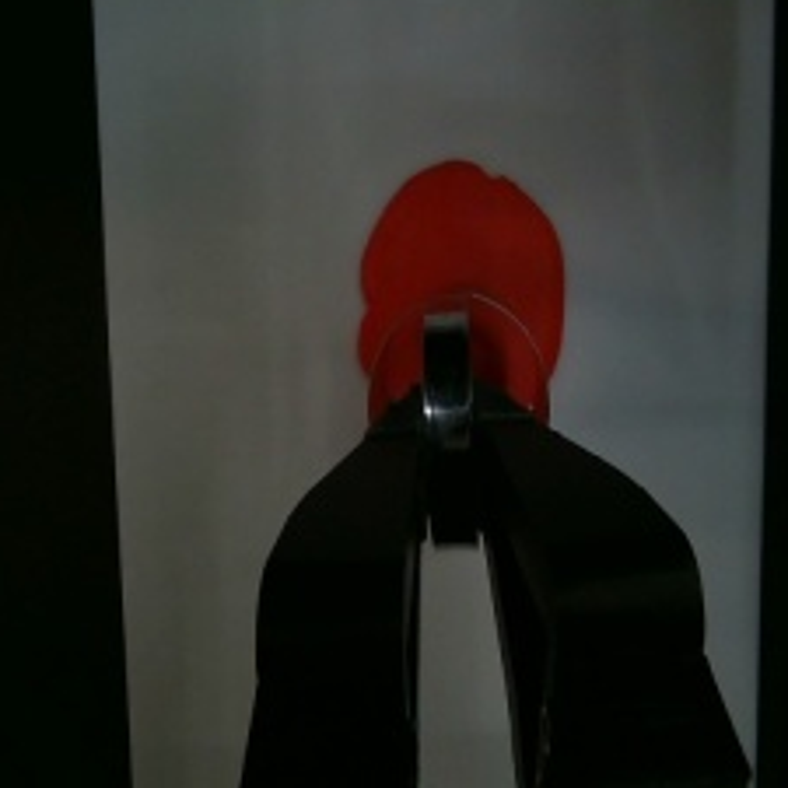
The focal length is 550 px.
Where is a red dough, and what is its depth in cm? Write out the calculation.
Position in the image: (457, 236)
Edges: (365, 290), (562, 290)
Span in the image = 562 - 365 = 197 px
True span ≈ 8.0 cm
Depth = focal length * true span / span in the image = 550 * 8.0 / 197 = 22.3 cm
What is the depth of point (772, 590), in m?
0.231
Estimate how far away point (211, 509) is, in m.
0.235
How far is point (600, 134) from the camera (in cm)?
22.1
